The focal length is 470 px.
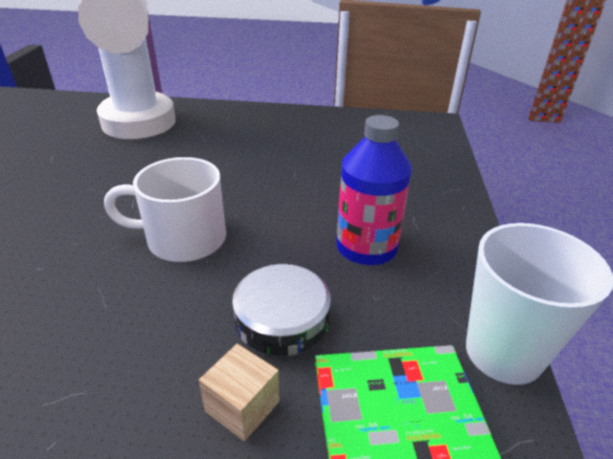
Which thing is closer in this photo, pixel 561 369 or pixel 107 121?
pixel 107 121

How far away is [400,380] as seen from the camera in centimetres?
37.4

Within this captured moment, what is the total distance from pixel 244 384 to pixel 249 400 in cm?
1.3

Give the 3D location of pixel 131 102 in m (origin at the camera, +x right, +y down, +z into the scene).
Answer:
(-0.256, -0.186, 0.692)

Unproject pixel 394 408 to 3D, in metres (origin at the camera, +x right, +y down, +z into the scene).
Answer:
(0.065, 0.134, 0.354)

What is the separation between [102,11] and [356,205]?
0.425 metres

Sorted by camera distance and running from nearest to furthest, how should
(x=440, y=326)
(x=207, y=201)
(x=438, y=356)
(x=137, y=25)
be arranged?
(x=438, y=356) → (x=440, y=326) → (x=207, y=201) → (x=137, y=25)

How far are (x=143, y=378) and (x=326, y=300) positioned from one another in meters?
0.162

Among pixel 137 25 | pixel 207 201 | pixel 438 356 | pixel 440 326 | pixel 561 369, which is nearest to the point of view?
pixel 438 356

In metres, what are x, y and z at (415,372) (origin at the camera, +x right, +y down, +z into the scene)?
(0.087, 0.115, 0.379)

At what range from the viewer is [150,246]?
499mm

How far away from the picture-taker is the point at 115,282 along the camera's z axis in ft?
1.535

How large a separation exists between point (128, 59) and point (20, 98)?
11.70 inches

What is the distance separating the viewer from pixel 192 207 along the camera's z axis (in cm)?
45.9

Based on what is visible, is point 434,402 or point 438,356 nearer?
point 434,402

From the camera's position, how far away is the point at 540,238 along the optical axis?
380 mm

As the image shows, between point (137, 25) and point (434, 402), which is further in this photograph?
point (137, 25)

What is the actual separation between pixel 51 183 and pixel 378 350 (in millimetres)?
469

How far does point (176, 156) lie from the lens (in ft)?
2.197

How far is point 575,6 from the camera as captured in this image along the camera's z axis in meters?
2.399

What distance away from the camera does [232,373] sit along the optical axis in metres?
0.340

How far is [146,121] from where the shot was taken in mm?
693
